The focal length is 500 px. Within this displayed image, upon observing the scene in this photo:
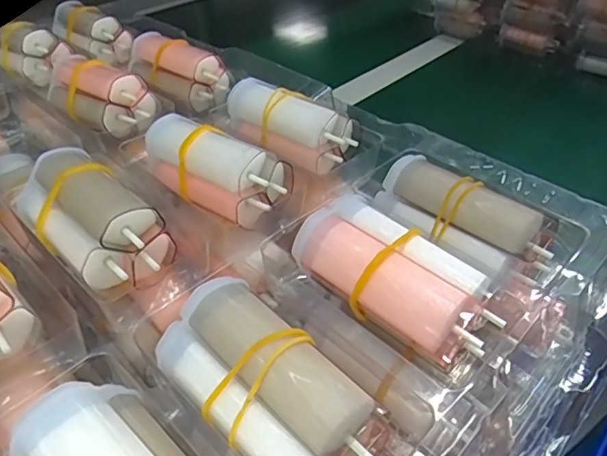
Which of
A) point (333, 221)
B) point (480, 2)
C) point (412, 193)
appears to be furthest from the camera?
point (480, 2)

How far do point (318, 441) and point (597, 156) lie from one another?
63.2cm

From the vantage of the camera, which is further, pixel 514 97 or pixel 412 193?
pixel 514 97

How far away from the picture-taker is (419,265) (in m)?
0.163

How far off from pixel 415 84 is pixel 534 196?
23.15 inches

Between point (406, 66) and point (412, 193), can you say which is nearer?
point (412, 193)

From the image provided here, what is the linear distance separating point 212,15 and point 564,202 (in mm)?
1322

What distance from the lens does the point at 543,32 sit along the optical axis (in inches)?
23.48

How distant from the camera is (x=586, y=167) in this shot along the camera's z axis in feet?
2.113

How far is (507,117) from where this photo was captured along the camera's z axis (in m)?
0.671

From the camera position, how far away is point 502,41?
2.047ft

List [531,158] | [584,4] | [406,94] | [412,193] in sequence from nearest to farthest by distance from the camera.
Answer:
[412,193] → [584,4] → [531,158] → [406,94]

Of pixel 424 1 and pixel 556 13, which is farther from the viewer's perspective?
pixel 424 1

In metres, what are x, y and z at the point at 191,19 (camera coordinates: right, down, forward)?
(-0.299, -0.553, 1.332)

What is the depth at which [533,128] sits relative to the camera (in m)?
0.651

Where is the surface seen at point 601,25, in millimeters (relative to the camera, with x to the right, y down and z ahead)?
(322, -219, 542)

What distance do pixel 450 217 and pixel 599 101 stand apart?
1.648 ft

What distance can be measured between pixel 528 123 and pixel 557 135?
1.52 inches

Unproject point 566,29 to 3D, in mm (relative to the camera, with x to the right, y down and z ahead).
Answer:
(302, -227, 576)

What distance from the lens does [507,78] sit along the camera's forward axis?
63.4cm

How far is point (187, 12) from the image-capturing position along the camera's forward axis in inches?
51.99

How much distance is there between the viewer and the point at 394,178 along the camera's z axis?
0.206 metres

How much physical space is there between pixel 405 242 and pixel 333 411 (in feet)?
0.214
